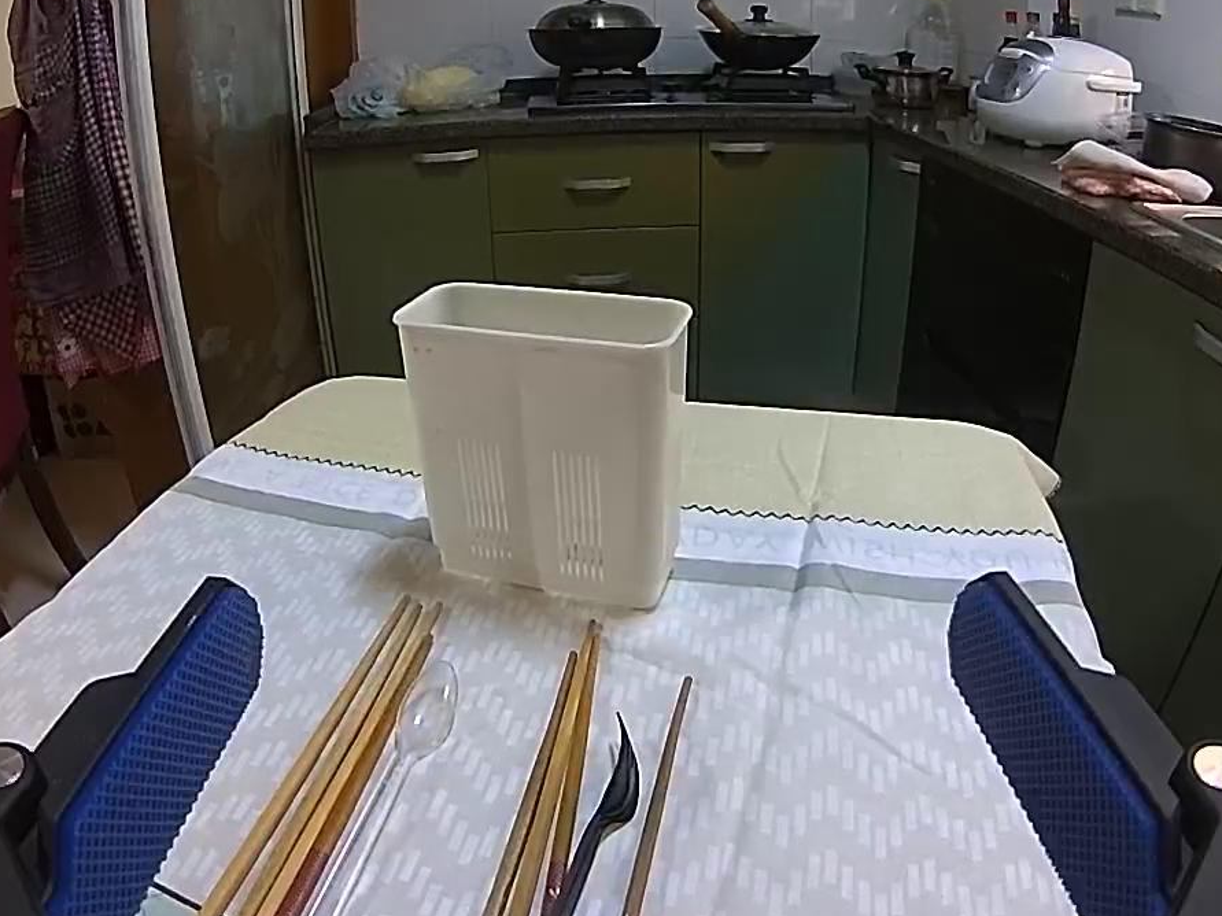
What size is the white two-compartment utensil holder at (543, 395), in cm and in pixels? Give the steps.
Physical size ≈ 16.3 cm
Edge pixels: (527, 584), (544, 288)
Size in the image = √((544 − 527)² + (584 − 288)²) = 296 px
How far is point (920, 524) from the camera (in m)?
0.502
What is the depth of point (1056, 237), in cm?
109.2
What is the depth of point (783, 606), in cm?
43.9
